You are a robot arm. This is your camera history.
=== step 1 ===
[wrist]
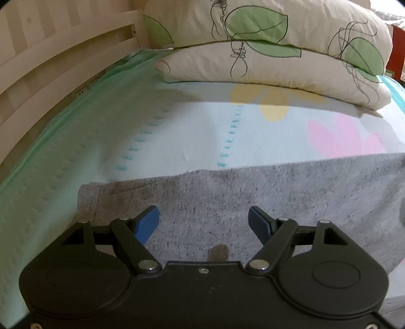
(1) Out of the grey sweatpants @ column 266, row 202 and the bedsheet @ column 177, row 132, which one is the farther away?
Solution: Seen from the camera, of the grey sweatpants @ column 266, row 202 and the bedsheet @ column 177, row 132 the further one is the bedsheet.
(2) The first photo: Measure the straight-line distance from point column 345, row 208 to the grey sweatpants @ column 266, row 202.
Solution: The direct distance between point column 345, row 208 and the grey sweatpants @ column 266, row 202 works out to 0.104 metres.
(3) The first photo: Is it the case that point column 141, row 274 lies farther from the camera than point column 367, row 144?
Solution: no
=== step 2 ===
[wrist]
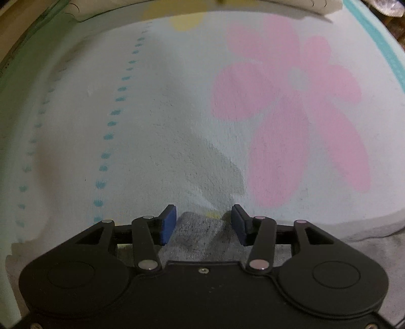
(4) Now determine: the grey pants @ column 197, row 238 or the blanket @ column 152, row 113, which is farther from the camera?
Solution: When the grey pants @ column 197, row 238 and the blanket @ column 152, row 113 are compared by camera distance, the farther is the blanket.
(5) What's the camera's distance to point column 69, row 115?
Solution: Relative to the camera, point column 69, row 115 sits at a depth of 0.186 metres.
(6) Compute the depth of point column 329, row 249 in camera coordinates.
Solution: The camera is separated from point column 329, row 249 by 0.060 metres.
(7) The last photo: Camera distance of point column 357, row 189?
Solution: The range from the camera to point column 357, row 189 is 0.151 metres.
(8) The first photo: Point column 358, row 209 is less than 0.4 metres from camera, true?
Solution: yes
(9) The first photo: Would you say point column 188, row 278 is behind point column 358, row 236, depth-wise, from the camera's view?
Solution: no
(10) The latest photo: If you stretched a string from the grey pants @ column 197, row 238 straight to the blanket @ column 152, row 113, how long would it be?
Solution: The blanket @ column 152, row 113 lies at a distance from the grey pants @ column 197, row 238 of about 0.124 metres.
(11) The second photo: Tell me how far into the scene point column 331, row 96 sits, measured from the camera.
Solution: In camera coordinates, point column 331, row 96 has a depth of 0.186 metres.
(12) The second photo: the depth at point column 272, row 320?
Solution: Point column 272, row 320 sits 0.037 metres from the camera.
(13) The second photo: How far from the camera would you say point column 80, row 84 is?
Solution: The range from the camera to point column 80, row 84 is 0.202 metres.
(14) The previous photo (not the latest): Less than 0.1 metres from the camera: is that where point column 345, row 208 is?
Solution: no
